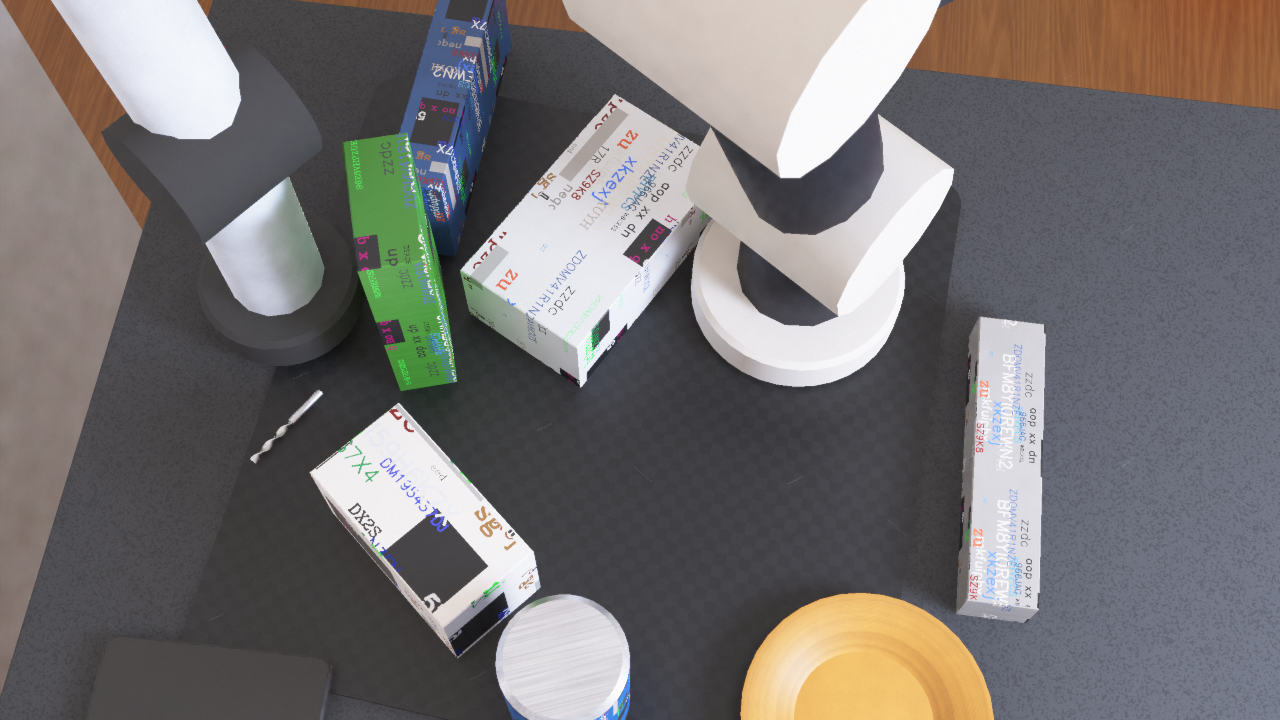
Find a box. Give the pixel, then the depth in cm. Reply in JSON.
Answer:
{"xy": [589, 242], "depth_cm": 96.8}

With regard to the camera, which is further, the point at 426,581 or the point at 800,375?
the point at 800,375

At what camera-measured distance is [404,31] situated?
1117 mm

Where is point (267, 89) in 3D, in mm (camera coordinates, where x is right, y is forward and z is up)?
(-205, 813, 149)

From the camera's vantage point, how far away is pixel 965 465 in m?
0.967

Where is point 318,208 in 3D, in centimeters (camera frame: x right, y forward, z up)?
(-22.9, 105.4, 10.8)

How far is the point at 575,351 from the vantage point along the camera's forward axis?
37.14 inches

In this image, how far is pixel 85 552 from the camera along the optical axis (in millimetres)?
949

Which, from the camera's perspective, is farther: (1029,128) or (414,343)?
(1029,128)

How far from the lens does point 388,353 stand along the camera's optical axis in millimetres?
938

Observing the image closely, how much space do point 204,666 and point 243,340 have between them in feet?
0.692

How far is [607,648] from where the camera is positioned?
81.3cm

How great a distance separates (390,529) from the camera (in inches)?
34.36

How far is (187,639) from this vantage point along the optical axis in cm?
92.5

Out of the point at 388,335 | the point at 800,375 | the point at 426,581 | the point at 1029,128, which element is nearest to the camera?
the point at 426,581

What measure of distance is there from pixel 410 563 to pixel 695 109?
1.218 feet

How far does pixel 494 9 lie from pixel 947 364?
0.397 metres

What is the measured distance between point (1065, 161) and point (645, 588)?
44.2cm
